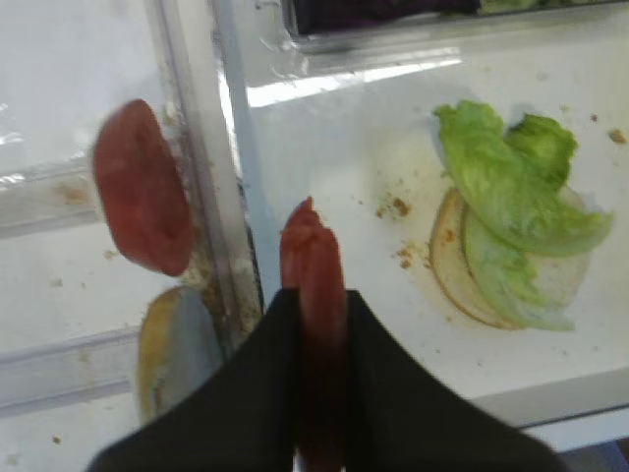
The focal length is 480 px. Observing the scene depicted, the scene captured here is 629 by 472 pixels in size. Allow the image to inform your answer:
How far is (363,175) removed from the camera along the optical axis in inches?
10.65

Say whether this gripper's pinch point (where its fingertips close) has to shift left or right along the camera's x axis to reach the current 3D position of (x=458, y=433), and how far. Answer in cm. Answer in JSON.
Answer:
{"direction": "right", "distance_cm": 1.6}

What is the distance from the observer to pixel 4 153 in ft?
0.869

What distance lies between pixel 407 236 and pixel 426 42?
0.351ft

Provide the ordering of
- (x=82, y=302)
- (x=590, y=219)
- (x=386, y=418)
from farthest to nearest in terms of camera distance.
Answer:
(x=82, y=302) > (x=590, y=219) > (x=386, y=418)

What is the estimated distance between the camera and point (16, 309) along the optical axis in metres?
0.274

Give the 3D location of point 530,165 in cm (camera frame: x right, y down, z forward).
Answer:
(10.5, -2.3, 23.8)

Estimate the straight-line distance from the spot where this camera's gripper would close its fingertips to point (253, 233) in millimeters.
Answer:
156

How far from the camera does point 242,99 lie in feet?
0.866

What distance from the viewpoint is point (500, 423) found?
6.4 cm

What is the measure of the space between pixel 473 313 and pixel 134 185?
0.190 metres

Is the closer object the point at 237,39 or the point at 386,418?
the point at 386,418

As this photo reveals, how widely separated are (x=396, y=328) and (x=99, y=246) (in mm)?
176

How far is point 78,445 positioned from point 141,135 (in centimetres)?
19.6

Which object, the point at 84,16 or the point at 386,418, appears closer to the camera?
the point at 386,418

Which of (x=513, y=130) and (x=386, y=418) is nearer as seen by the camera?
(x=386, y=418)

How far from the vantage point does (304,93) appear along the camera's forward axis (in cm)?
26.4

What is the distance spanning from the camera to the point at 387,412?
0.066m

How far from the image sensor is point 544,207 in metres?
0.244

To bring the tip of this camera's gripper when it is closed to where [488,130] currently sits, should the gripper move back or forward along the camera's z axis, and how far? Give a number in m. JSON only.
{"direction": "forward", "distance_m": 0.113}

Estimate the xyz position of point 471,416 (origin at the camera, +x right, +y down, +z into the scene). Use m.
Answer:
(0.021, 0.027, 0.065)

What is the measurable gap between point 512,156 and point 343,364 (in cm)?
17.3

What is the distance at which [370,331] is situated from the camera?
3.66 inches

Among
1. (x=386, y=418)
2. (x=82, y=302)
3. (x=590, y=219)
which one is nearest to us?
(x=386, y=418)

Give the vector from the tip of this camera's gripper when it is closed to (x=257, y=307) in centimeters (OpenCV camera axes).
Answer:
(-3.5, 2.6, 15.8)

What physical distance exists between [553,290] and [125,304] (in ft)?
0.791

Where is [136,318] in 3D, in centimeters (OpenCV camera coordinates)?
(-10.3, 6.0, 27.8)
